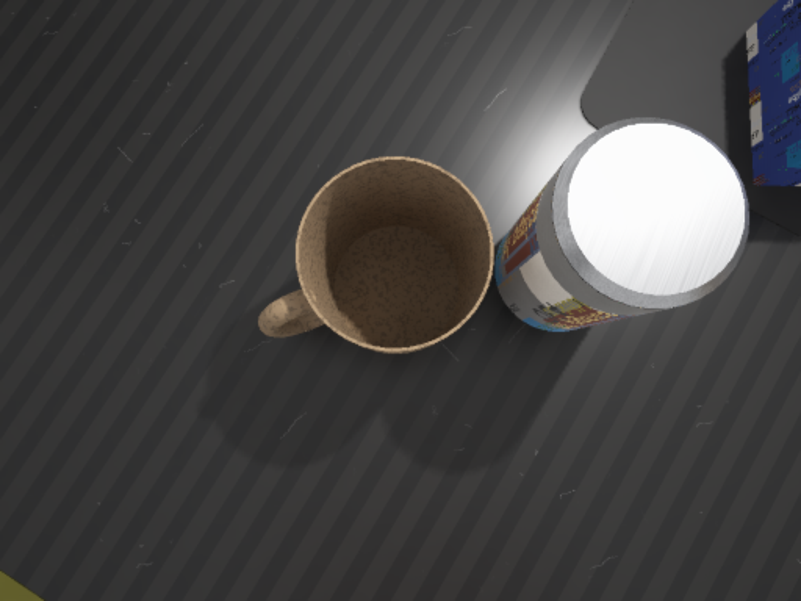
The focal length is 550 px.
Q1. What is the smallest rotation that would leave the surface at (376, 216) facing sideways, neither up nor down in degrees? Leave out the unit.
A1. 3

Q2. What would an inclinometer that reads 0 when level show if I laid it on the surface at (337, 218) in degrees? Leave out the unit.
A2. 89

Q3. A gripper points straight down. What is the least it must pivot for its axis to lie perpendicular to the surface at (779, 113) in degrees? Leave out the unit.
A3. 90

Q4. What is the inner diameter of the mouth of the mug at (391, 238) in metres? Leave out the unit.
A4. 0.073

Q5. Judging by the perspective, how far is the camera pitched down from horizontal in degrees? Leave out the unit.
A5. 83

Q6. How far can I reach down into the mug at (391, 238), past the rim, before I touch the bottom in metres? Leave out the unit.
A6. 0.091

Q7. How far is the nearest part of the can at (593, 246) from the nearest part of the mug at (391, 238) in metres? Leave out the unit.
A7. 0.016

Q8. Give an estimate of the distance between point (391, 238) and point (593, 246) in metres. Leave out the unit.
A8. 0.141

